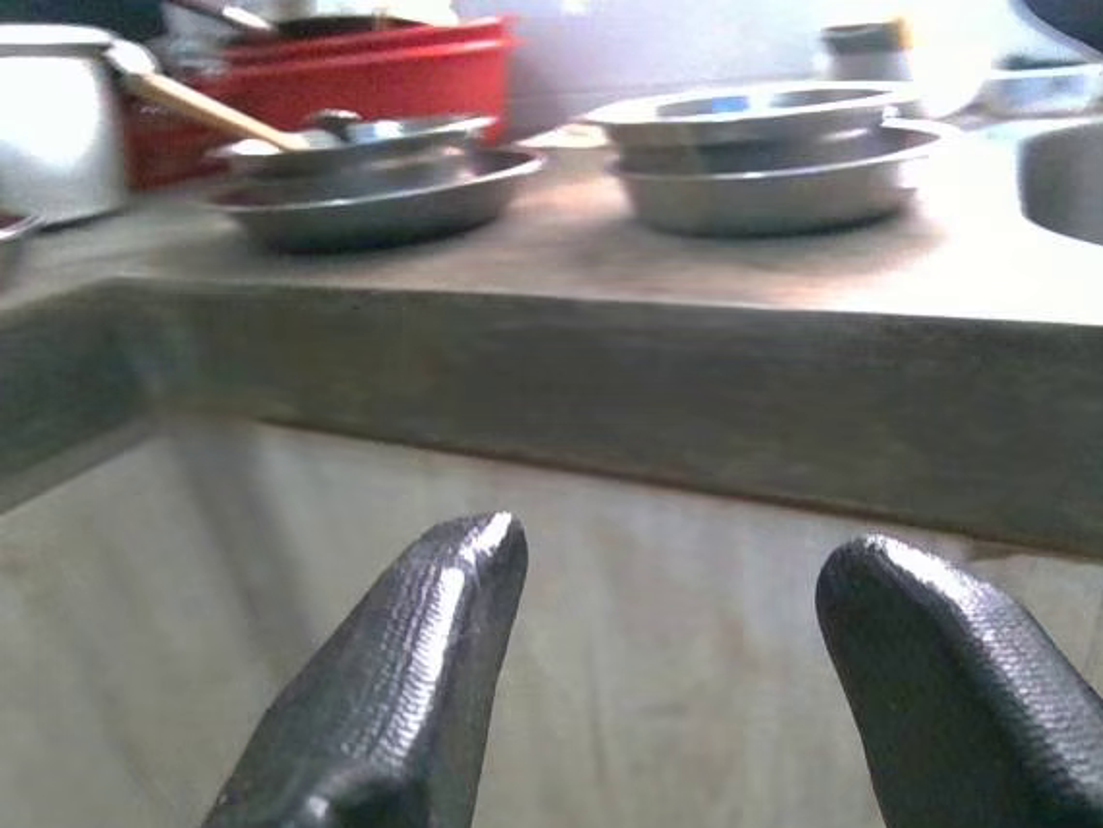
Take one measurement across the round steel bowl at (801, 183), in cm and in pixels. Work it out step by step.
Actual size ≈ 12.2 cm
Opposite edges: (633, 207), (907, 168)
Apparent size = √((907 - 633)² + (207 - 168)²) = 277 px
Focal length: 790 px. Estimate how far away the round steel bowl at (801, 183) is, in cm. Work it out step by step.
Distance = focal length · actual size / apparent size = 790 · 12.2 / 277 = 34.8 cm
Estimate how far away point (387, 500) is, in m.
0.44
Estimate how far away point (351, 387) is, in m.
0.37
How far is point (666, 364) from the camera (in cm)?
29.3
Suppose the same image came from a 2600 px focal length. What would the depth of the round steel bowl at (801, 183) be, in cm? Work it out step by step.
Distance = focal length · actual size / apparent size = 2600 · 12.2 / 277 = 114.5 cm
